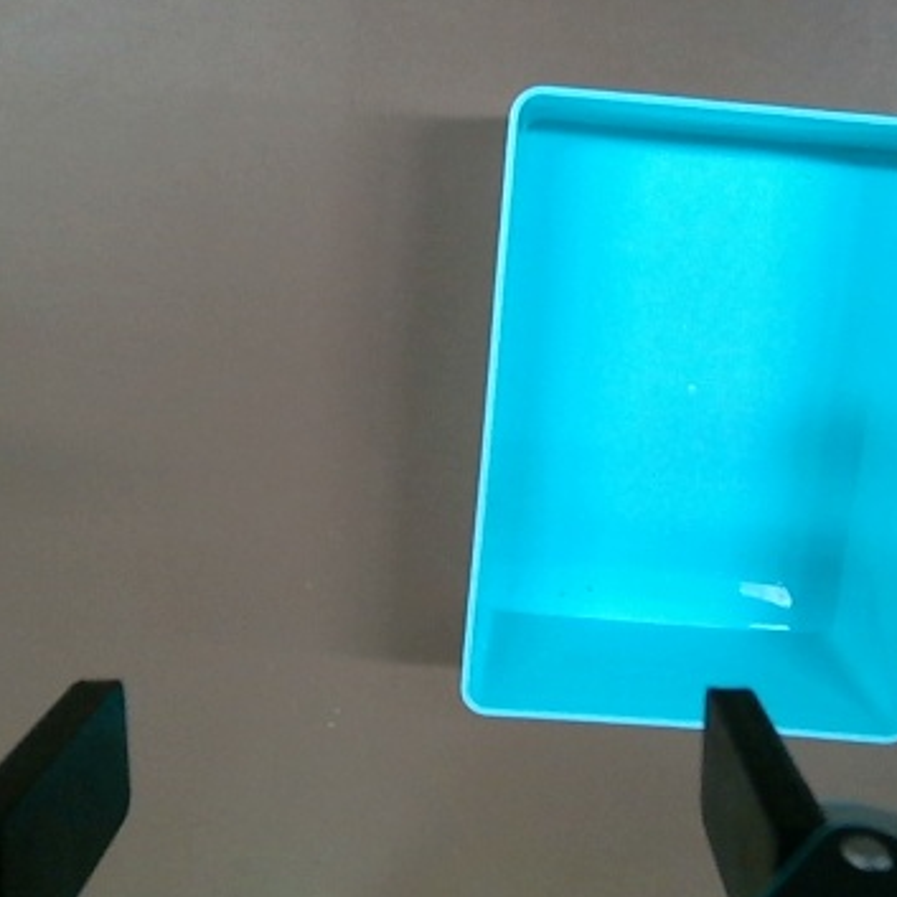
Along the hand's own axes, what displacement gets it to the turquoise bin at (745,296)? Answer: Right 164 millimetres / up 44 millimetres / forward 416 millimetres
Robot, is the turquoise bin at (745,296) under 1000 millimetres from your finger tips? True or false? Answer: True
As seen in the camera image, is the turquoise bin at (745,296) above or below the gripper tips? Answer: Above
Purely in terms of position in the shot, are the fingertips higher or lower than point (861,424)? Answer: Lower
